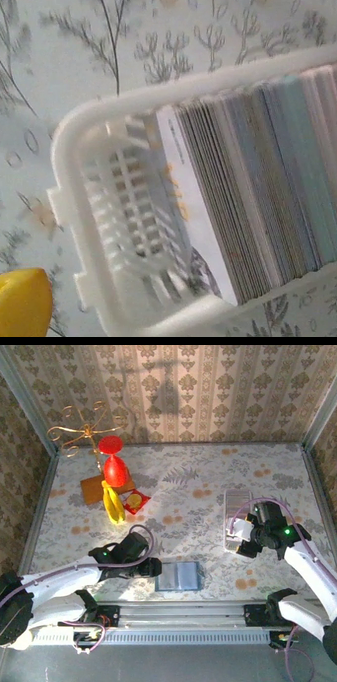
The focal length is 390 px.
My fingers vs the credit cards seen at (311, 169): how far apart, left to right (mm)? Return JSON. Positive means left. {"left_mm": -45}
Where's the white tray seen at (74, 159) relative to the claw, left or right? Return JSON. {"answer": "left"}
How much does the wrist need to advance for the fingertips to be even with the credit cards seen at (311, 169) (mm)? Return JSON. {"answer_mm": 73}
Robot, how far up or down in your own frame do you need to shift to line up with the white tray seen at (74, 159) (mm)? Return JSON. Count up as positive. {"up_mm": 2}
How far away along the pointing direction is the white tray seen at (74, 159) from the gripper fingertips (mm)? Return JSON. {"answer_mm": 61}
